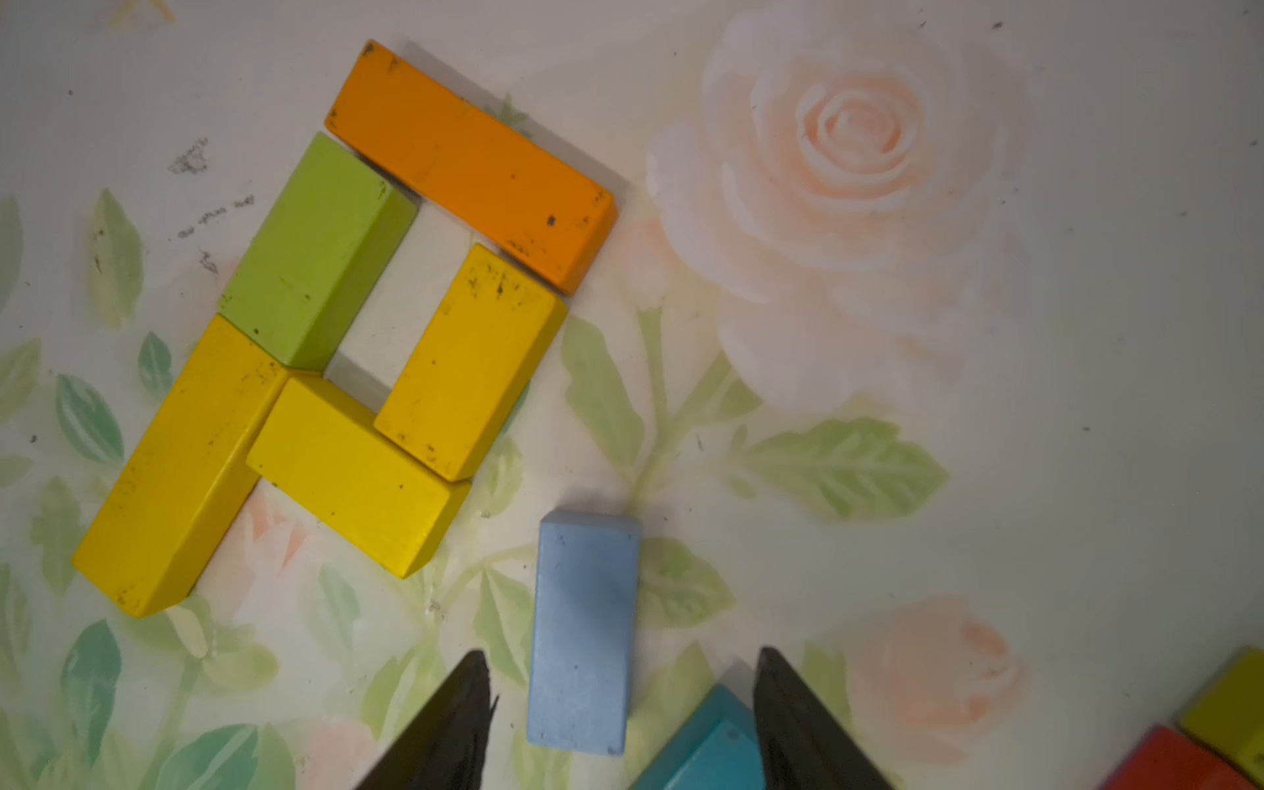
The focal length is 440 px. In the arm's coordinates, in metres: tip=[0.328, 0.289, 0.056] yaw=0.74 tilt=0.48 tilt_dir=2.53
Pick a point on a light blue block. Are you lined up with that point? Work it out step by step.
Light blue block: pixel (590, 547)
Spot straight below the gripper: (635, 603)
Gap right in the image ≈ -0.014 m
Gap up in the image ≈ 0.013 m
Image right, in the arm's axes = (cos(yaw), sin(yaw)) = (cos(0.74), sin(0.74)) = (0.738, 0.674)
Image up, in the arm's axes = (-sin(yaw), cos(yaw)) = (-0.674, 0.738)
Move = gap right · image right + gap up · image up = -0.014 · (0.738, 0.674) + 0.013 · (-0.674, 0.738) = (-0.019, 0.000) m
New position = tip + move = (0.328, 0.289) + (-0.019, 0.000) = (0.309, 0.289) m
Distance to move = √((-0.019)² + 0.000²) = 0.019 m
Lined up (within 0.02 m)? 0.019 < 0.02, so yes
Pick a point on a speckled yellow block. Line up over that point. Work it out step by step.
Speckled yellow block: pixel (186, 481)
Spot straight below the gripper: (635, 603)
Gap right in the image ≈ -0.144 m
Gap up in the image ≈ 0.027 m
Image right, in the arm's axes = (cos(yaw), sin(yaw)) = (cos(0.74), sin(0.74)) = (0.738, 0.674)
Image up, in the arm's axes = (-sin(yaw), cos(yaw)) = (-0.674, 0.738)
Move = gap right · image right + gap up · image up = -0.144 · (0.738, 0.674) + 0.027 · (-0.674, 0.738) = (-0.124, -0.077) m
New position = tip + move = (0.328, 0.289) + (-0.124, -0.077) = (0.204, 0.212) m
Distance to move = √((-0.124)² + (-0.077)²) = 0.146 m
Lined up before moving (within 0.02 m)? 0.146 ≥ 0.02, so no
